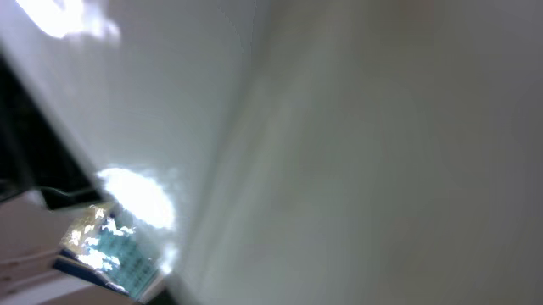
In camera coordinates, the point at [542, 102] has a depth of 7.9 cm.
